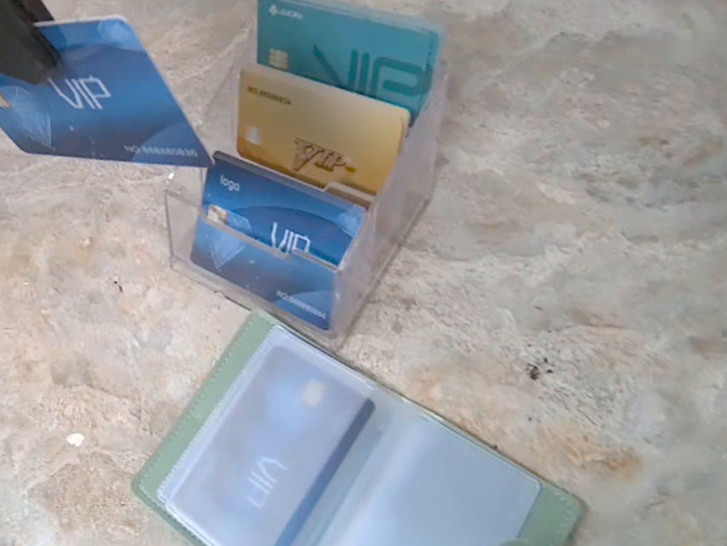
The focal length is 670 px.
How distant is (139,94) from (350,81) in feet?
0.56

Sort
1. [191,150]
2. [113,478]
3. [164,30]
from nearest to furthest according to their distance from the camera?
1. [191,150]
2. [113,478]
3. [164,30]

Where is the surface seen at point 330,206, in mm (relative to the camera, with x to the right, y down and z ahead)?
(-18, -27, 310)

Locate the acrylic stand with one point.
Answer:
[394, 206]

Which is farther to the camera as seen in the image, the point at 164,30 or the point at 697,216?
the point at 164,30

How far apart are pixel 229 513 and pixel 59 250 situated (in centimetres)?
18.7

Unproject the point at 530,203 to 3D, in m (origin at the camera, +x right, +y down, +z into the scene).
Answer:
(0.073, -0.030, 0.359)

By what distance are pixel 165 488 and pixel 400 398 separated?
112mm

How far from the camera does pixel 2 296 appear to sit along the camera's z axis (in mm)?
358

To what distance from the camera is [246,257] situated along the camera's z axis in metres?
0.33

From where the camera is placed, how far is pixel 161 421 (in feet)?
1.04

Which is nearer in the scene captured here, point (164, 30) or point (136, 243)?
point (136, 243)

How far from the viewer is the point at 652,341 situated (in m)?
0.32

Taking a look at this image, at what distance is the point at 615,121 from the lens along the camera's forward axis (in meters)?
0.38

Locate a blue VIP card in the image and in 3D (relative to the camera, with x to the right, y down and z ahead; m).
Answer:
[85, 101], at (-0.081, -0.047, 0.183)

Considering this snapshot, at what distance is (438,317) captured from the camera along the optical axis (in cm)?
33.4

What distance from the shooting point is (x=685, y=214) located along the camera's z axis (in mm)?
351

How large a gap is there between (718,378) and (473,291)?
0.10 m

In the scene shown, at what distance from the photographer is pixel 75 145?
0.659 feet
